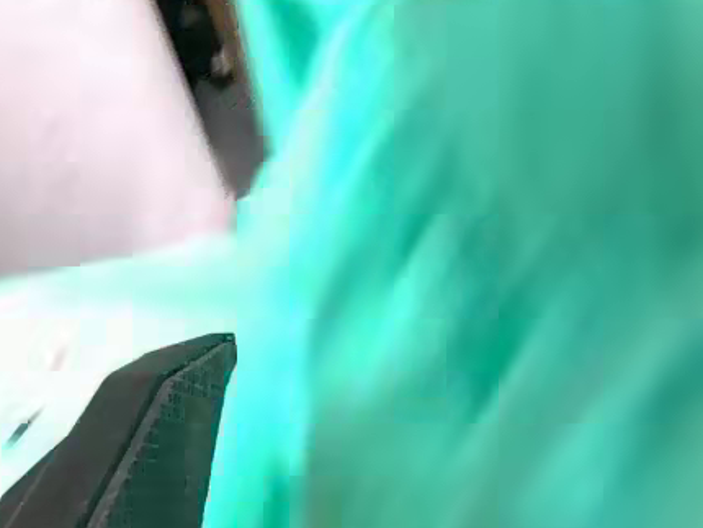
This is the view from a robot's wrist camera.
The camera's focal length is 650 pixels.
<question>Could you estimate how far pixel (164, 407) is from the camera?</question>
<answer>7.8 centimetres</answer>
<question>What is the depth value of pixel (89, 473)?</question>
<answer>6.7 centimetres</answer>
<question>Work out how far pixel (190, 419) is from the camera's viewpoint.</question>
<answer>8.4 centimetres</answer>
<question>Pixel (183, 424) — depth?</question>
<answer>8.2 centimetres</answer>
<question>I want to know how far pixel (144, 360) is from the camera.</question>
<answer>9.2 centimetres</answer>
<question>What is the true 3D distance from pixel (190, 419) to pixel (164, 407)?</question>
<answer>0.7 centimetres</answer>
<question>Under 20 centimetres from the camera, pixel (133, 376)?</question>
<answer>yes</answer>
